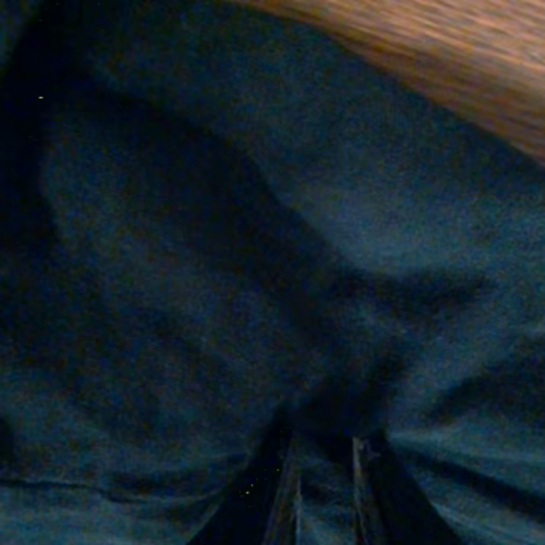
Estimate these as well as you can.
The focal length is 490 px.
Question: On which side, left or right, of the fingers is the garment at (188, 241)?
Answer: Left.

Question: To aim the TCP right at the garment, is that up or down in the image?
Answer: Up.

Question: How far in the gripper's pointing direction does the garment lie beyond the fingertips?
Answer: 0.015 meters.

